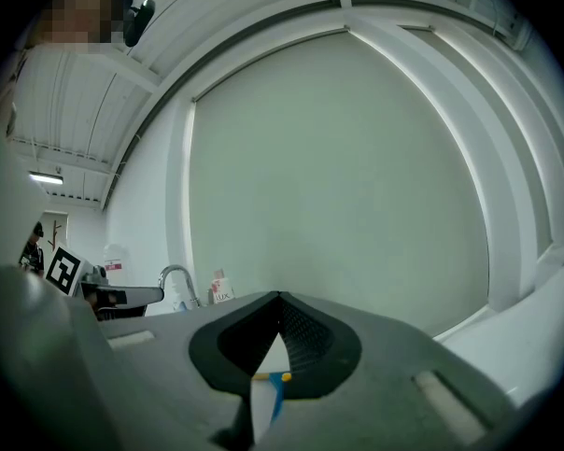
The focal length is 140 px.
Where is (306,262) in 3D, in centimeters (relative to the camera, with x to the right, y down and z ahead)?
(9.5, 14.4, 52.7)

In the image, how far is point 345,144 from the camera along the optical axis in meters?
0.495

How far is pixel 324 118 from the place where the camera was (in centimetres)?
53.1

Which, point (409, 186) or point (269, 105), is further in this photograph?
point (269, 105)

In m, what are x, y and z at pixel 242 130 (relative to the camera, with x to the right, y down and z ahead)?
(-0.227, -0.541, 0.697)

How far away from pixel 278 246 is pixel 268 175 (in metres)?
0.318

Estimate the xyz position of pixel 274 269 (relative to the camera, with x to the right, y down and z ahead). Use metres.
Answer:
(-0.029, 0.183, 0.572)

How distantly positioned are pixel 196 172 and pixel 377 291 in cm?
115.4

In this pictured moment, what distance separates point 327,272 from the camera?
19.55 inches

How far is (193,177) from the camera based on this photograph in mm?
823

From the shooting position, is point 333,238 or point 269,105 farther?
point 269,105

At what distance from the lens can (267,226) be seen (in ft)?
1.962

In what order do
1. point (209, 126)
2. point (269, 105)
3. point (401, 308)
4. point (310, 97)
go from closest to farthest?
point (401, 308), point (310, 97), point (269, 105), point (209, 126)

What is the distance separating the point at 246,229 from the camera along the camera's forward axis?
25.09 inches

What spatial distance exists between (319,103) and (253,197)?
566mm

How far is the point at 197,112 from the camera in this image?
0.928 m

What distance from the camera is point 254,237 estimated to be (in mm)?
618

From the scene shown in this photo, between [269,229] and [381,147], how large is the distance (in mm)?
571

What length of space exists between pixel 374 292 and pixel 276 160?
2.206 feet

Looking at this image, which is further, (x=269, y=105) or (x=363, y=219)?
(x=269, y=105)

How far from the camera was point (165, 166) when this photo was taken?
2.340ft

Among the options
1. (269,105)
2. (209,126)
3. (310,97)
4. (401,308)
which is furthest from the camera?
(209,126)

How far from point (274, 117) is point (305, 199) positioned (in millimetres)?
483
